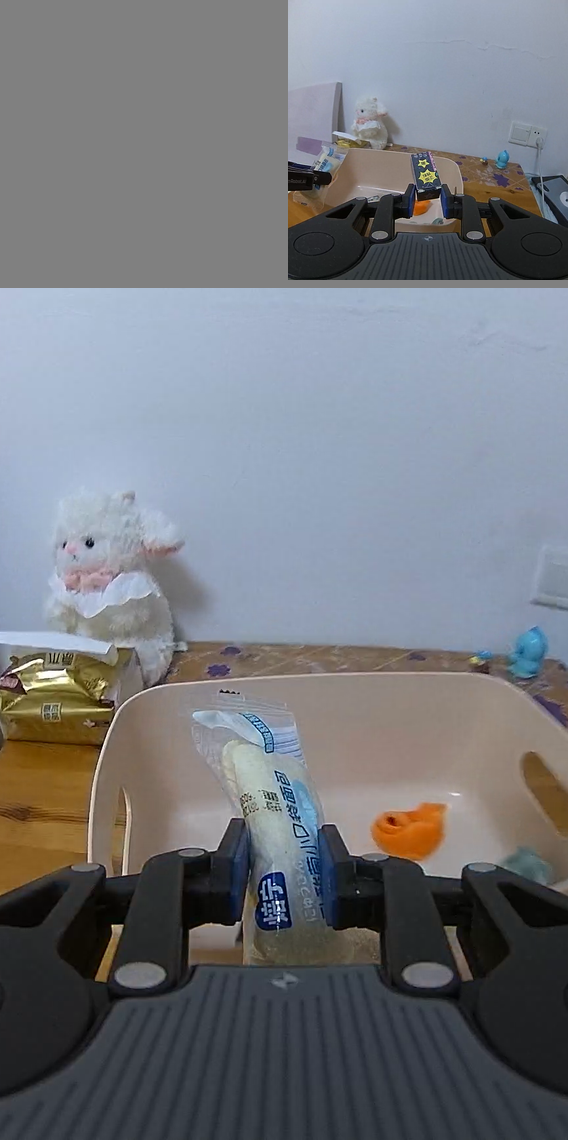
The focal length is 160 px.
depth from camera for the spot at pixel x=529, y=31
Report lengths in metres. Just the number. -> 0.427
i need the depth for the spot at pixel x=438, y=161
Report lengths in metres. Just the number. -> 0.368
0.3 m — is the small blue figurine near x=502, y=159 closer than that to the camera? -> No.
Tell me which of the spot at pixel x=499, y=161 and the spot at pixel x=397, y=124 is more distant from the lens. -> spot at pixel x=397, y=124
What's the camera depth reading for the spot at pixel x=371, y=78 (metres)? Just the number. -> 0.640
Please estimate how far the small blue figurine near x=502, y=159 lies from the spot at pixel x=371, y=78. Report lengths in metres. Just the number. -> 0.631
The spot at pixel x=529, y=31 and the spot at pixel x=397, y=124: distance (metres)? Just the number. -> 0.689
In this image, is the spot at pixel x=497, y=103 over 1.4 m away from the camera? -> No.
